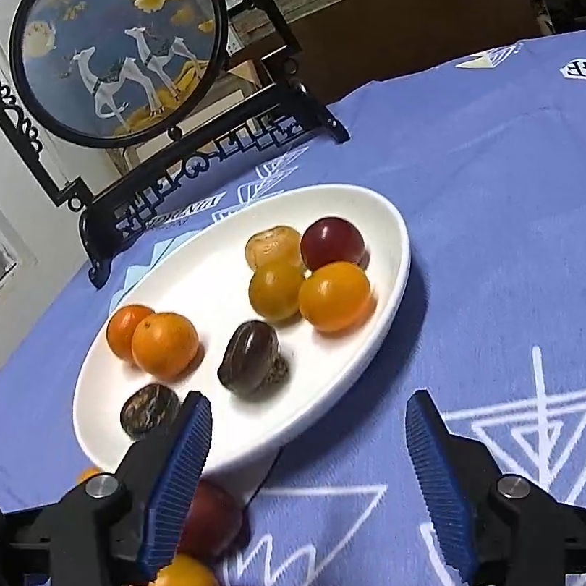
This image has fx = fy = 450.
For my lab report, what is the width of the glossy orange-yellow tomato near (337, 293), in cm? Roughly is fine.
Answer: 4 cm.
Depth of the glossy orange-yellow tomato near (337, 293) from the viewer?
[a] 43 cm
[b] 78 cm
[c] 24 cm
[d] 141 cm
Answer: c
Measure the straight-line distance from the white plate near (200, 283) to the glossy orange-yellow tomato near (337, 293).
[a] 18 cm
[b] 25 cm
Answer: a
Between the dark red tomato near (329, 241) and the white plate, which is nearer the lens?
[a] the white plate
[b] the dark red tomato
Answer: b
